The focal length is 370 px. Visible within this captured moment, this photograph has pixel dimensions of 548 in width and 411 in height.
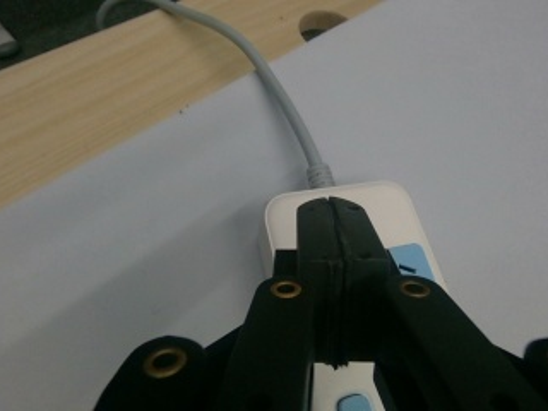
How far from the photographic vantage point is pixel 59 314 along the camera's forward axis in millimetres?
156

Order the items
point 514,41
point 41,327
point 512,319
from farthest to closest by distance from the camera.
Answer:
point 514,41 → point 512,319 → point 41,327

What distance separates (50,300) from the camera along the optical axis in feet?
0.516

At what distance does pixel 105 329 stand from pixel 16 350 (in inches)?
1.26

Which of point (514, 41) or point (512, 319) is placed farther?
point (514, 41)

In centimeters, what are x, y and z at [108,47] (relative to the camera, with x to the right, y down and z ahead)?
(-10.7, -10.3, 24.6)

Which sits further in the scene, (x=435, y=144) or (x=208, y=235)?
(x=435, y=144)

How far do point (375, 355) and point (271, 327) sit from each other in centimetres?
3.1

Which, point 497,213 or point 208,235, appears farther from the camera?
point 497,213

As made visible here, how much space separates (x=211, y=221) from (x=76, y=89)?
12.6 centimetres

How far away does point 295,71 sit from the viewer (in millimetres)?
233

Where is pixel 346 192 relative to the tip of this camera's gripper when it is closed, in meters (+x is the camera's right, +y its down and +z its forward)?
(0.017, -0.013, 0.053)

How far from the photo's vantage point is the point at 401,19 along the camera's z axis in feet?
0.891

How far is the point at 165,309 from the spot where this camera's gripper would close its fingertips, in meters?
0.087

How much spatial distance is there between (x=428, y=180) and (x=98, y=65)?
0.706 feet

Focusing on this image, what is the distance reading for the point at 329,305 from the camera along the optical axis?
7.9 cm

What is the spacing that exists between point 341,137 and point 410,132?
0.046 m

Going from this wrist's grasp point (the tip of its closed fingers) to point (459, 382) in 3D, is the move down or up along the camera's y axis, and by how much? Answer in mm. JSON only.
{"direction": "down", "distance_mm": 17}

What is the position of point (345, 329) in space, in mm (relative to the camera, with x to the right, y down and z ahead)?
(15, 27, 79)

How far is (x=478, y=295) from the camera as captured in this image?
0.185 m

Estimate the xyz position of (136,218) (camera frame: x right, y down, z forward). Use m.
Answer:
(-0.064, 0.006, 0.178)

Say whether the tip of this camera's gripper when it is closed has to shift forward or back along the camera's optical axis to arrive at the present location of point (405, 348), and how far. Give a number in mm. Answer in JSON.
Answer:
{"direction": "back", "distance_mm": 49}

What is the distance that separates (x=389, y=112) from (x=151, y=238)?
0.522ft

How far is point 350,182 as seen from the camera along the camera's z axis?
0.669 ft

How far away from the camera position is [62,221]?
17.2 cm

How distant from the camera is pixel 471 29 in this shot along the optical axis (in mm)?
280

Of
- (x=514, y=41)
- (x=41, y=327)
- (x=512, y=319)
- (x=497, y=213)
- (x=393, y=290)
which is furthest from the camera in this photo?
(x=514, y=41)
